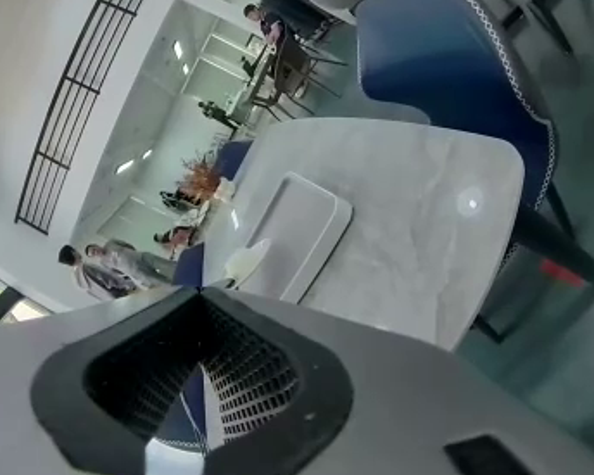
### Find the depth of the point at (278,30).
That's 2.380 metres.

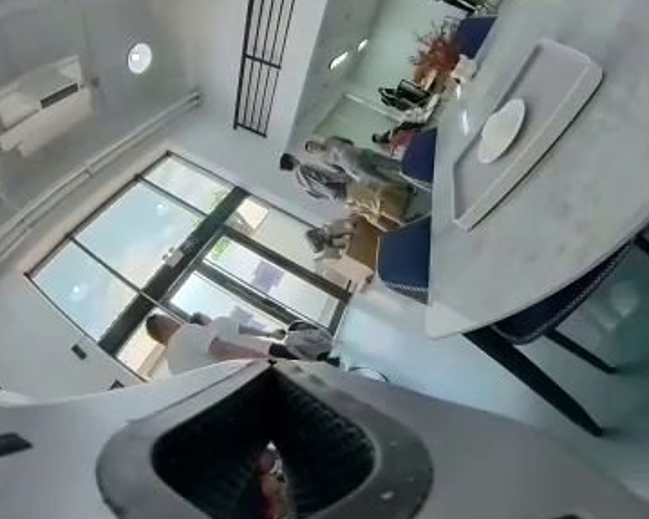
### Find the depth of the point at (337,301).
That's 4.216 metres.

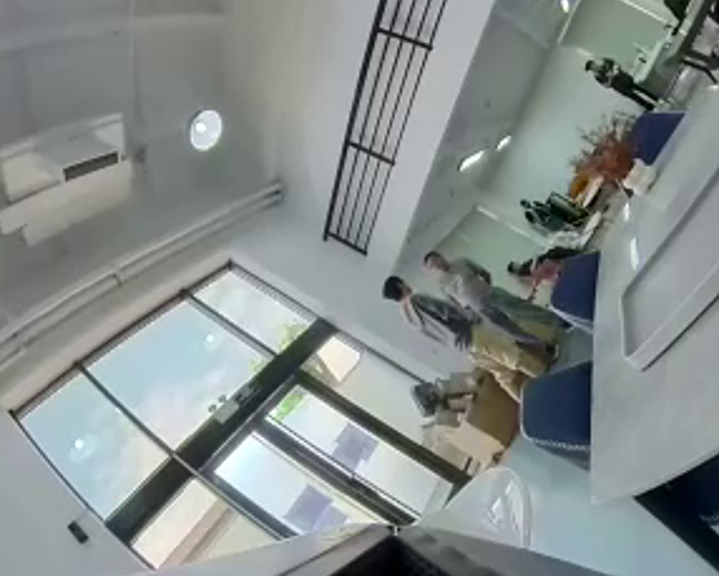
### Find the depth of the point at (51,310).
That's 3.513 metres.

